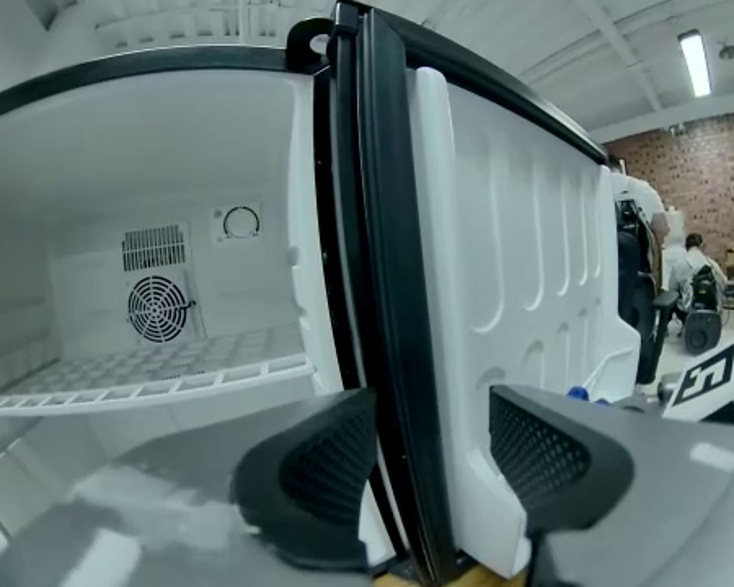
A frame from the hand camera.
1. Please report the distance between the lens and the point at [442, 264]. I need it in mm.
Approx. 110 millimetres
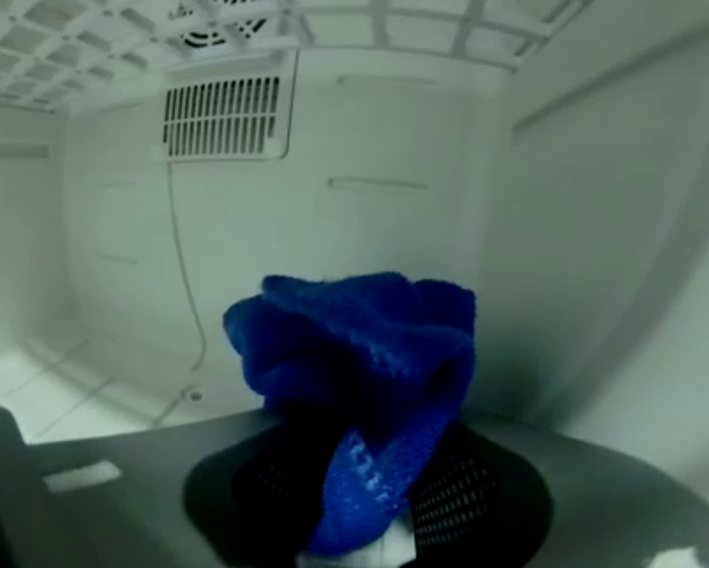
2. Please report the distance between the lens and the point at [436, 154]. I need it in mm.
Approx. 130 millimetres
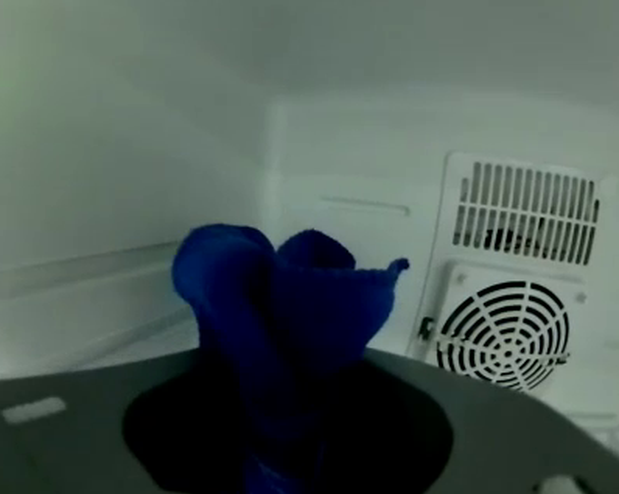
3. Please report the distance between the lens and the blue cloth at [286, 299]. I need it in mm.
Approx. 67 millimetres
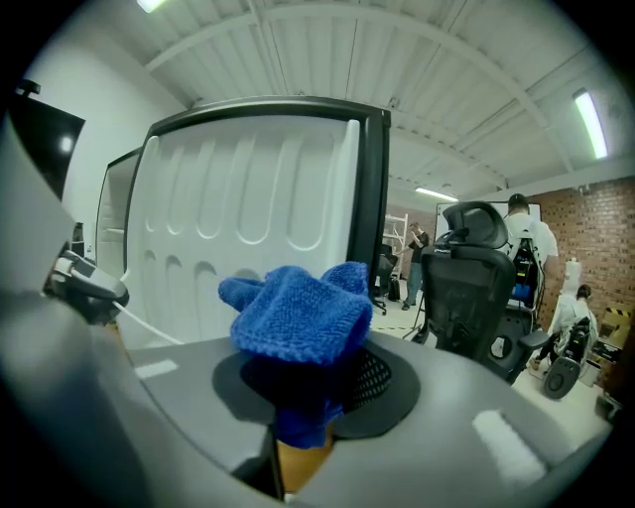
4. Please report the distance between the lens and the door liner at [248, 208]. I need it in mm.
Approx. 162 millimetres
